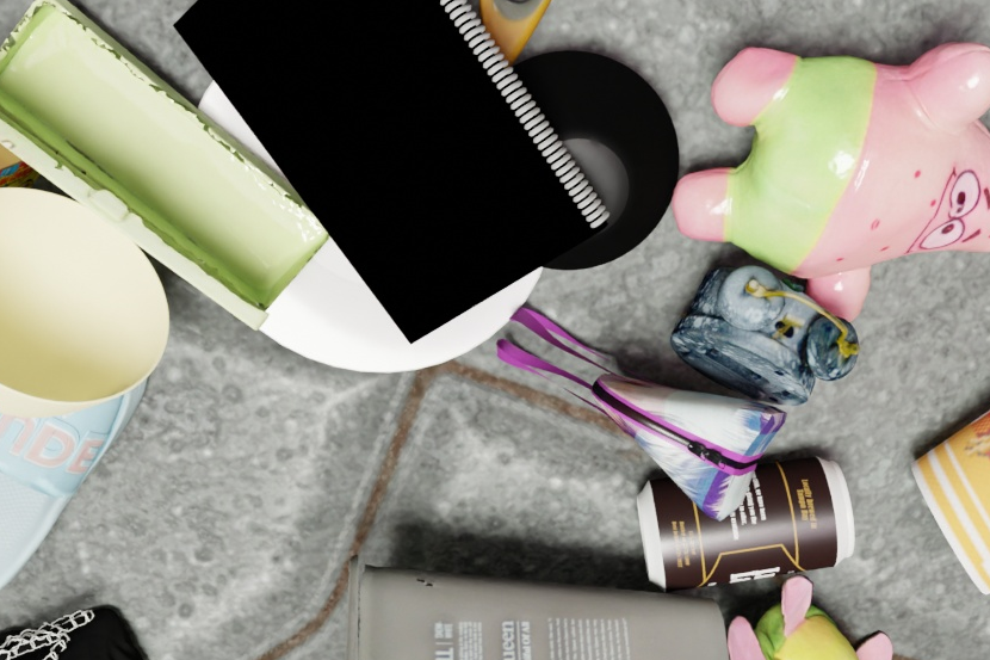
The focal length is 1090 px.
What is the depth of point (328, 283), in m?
0.624
